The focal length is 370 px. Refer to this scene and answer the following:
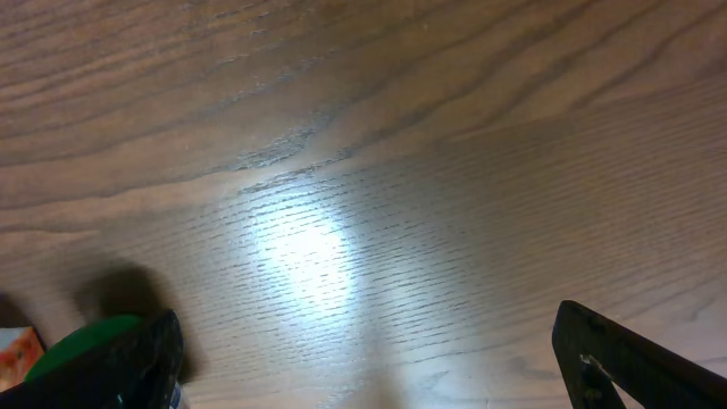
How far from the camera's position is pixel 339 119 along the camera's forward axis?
0.20 m

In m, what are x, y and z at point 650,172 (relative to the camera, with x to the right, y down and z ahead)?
(0.169, -0.018, 0.213)

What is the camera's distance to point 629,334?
0.07 meters

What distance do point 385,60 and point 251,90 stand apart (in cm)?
7.0

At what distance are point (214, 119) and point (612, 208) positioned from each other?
238 mm

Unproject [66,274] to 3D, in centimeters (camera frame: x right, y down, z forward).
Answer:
(-18.9, 4.6, 23.5)

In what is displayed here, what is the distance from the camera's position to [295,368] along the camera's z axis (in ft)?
0.91

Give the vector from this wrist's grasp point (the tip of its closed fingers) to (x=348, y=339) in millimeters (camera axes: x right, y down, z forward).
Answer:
(-8, 63, 169)

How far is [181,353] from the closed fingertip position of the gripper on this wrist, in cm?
4.8

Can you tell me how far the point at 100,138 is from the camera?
0.20 m

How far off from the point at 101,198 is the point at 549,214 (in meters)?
0.27

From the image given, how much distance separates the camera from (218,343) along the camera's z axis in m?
0.26

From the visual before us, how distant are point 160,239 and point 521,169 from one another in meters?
0.22

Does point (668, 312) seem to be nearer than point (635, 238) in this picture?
No

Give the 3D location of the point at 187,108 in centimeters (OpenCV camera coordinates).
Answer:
(-9.0, -4.9, 19.1)

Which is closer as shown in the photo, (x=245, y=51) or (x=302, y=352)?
(x=245, y=51)

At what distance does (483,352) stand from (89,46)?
0.31 m

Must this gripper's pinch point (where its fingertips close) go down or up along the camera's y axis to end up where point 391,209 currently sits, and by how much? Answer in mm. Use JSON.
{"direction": "up", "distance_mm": 31}

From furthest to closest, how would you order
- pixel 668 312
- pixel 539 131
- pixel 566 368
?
pixel 668 312 → pixel 539 131 → pixel 566 368

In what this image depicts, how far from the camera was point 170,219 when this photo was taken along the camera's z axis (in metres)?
0.22

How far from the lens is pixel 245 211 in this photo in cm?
21.8

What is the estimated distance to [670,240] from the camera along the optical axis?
0.23 metres

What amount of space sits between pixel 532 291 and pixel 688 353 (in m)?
0.15

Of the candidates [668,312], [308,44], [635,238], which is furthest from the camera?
[668,312]

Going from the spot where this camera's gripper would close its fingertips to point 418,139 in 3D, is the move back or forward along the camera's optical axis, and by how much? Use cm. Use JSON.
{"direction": "forward", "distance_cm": 10.7}

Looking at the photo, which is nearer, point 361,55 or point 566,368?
point 566,368

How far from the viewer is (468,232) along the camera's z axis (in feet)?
0.75
